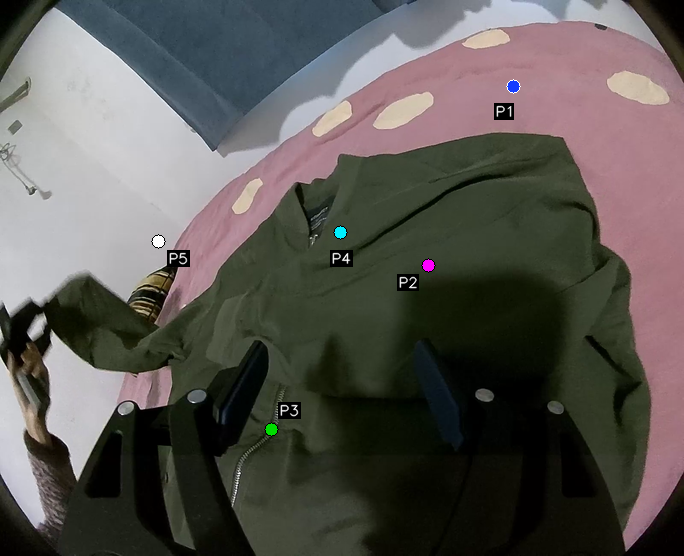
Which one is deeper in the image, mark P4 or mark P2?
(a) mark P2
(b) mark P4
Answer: b
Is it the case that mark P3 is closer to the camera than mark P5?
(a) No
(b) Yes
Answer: b
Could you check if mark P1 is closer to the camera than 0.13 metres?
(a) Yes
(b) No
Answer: b
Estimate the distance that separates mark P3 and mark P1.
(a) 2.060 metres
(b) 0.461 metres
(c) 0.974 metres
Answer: b
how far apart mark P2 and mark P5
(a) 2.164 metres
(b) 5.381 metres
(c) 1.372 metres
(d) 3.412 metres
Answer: c
